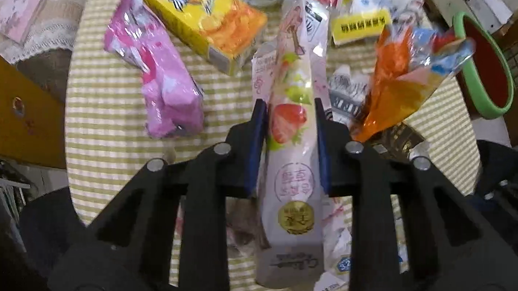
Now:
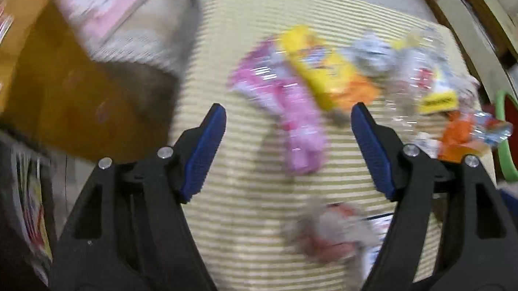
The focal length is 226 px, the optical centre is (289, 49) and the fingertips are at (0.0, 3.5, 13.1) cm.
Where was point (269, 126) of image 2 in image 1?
[140, 83]
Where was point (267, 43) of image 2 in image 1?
out of view
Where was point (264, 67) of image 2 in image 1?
[129, 18]
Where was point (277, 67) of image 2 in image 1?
[140, 14]
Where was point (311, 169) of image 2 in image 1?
[179, 130]
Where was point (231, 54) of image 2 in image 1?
[110, 14]
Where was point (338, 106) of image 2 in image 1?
[212, 47]
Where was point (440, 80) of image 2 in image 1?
out of view
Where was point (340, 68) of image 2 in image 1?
out of view
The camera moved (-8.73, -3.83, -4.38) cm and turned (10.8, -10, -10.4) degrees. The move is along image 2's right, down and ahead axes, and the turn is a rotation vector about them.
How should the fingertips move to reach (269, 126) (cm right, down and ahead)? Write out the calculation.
In image 1: (140, 83)
Lens distortion: too large to triangulate
Depth ≈ 23.0 cm
Right of the camera ≈ -2.1 cm
Down from the camera ≈ 8.2 cm
From the fingertips = (right, down, depth) - fingertips = (-2.1, 8.2, 23.0) - (0.0, 3.5, 13.1) = (-2.1, 4.7, 9.9) cm
Between the fingers? no
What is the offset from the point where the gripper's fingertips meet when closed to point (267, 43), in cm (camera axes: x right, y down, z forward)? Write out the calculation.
In image 1: out of view, so can't triangulate
Depth ≈ 26.0 cm
Right of the camera = (x - centre x) × depth / focal length = (267 - 289) × 26.0 / 226 = -2.5 cm
Down from the camera = (y - centre y) × depth / focal length = (43 - 49) × 26.0 / 226 = -0.7 cm
From the fingertips = (right, down, depth) - fingertips = (-2.5, -0.7, 26.0) - (0.0, 3.5, 13.1) = (-2.5, -4.2, 12.9) cm
Between the fingers? no
